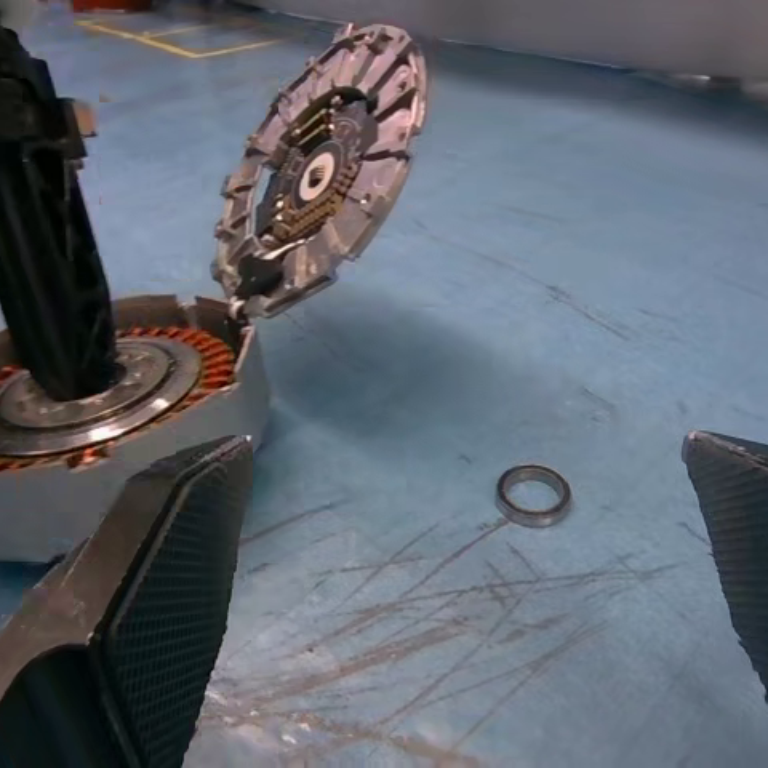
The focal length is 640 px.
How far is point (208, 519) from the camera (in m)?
0.084
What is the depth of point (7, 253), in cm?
14.8
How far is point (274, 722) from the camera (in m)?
0.134
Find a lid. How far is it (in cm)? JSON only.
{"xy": [316, 184], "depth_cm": 18.9}
